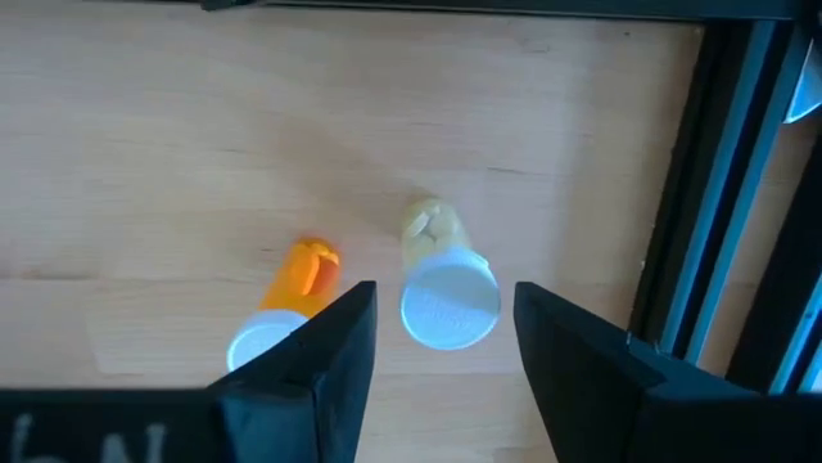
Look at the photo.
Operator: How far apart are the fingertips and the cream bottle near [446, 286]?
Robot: 11 mm
